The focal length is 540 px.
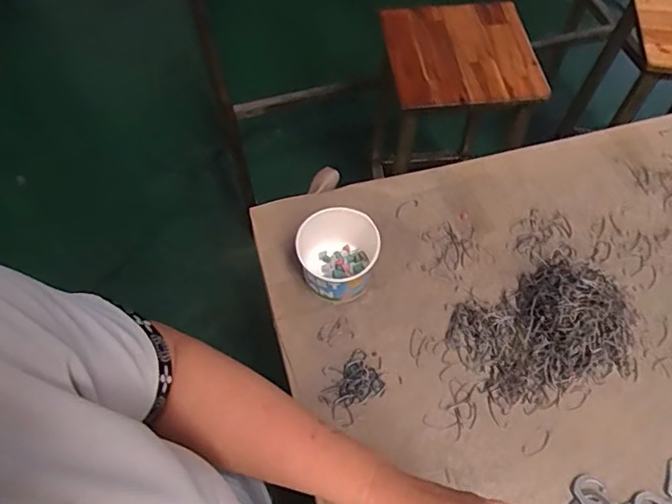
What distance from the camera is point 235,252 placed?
1.564 metres

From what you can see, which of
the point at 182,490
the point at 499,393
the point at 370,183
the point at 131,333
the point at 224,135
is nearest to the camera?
the point at 182,490

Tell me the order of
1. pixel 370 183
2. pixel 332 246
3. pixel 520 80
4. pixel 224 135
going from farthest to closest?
pixel 224 135 → pixel 520 80 → pixel 370 183 → pixel 332 246

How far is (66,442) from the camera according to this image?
0.783ft

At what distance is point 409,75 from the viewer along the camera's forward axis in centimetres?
114.9

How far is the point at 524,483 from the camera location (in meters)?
0.541

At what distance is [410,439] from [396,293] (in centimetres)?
16.7

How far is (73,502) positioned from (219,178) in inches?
65.51

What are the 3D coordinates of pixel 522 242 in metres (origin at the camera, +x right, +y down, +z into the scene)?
(0.237, -0.012, 0.683)

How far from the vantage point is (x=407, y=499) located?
0.347 m

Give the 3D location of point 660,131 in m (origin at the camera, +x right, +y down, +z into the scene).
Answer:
(0.468, -0.175, 0.775)

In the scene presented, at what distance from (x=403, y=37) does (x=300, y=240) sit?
0.712 meters

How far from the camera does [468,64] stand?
1122mm

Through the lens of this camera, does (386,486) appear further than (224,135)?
No

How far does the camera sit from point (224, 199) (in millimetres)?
1883

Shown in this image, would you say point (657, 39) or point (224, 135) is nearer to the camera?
point (657, 39)

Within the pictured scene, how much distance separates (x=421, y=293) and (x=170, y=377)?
353 mm

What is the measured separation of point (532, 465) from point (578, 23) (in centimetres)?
170.8

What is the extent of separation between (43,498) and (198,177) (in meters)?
1.685

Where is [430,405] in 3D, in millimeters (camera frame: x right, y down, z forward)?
(101, 165, 578)

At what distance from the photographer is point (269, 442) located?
37.6cm

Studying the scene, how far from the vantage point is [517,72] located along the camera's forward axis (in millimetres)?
1077

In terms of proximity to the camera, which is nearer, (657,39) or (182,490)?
(182,490)
